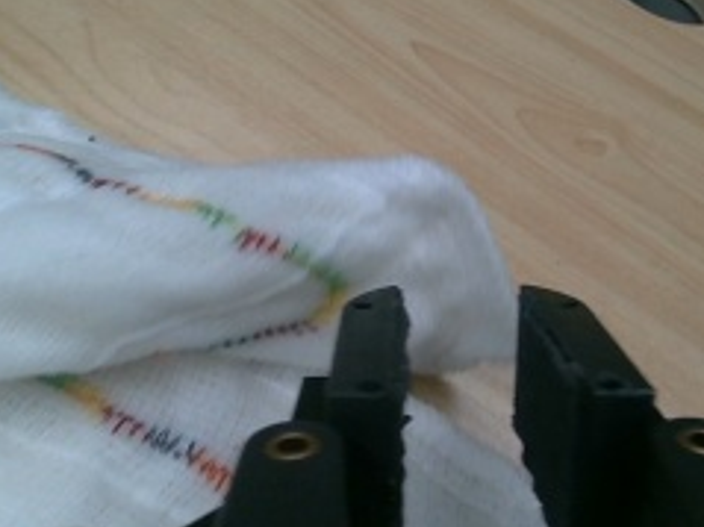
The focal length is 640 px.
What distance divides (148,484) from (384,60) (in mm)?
136

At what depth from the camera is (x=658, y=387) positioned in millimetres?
144

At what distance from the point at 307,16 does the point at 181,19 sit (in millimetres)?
37

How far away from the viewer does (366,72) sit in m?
0.188

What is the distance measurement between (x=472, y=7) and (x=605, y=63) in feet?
0.153

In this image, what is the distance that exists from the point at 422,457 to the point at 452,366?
0.024 m

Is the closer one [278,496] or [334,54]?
[278,496]

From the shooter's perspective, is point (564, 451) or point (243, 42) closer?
point (564, 451)

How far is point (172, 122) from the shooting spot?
0.561 ft

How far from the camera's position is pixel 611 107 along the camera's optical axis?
19.2 cm

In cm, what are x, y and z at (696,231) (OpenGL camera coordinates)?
(9.5, 0.9, -17.0)

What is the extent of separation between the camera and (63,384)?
0.378ft

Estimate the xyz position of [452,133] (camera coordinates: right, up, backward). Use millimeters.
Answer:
(28, 36, -179)

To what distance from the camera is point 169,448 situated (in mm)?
110

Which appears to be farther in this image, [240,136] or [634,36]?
[634,36]

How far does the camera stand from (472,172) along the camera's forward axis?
173 mm

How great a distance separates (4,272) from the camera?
107 mm
